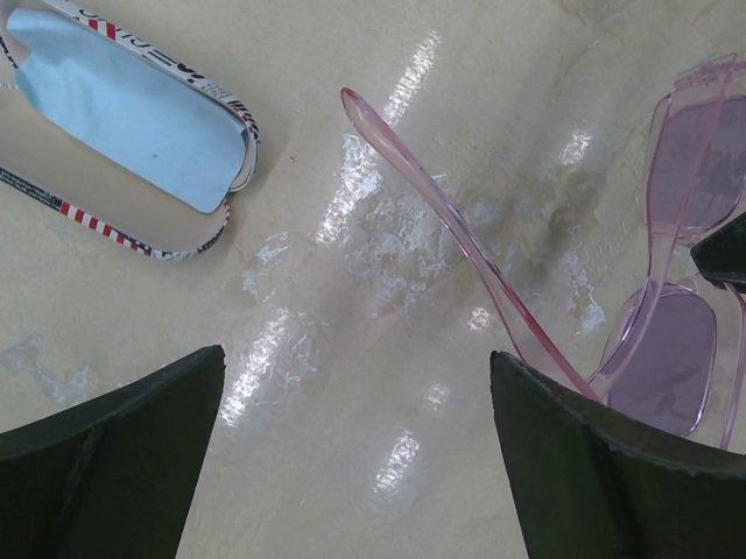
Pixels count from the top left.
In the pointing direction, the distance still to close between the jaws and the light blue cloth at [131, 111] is 17.2 cm.
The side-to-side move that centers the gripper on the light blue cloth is 13.7 cm to the left.
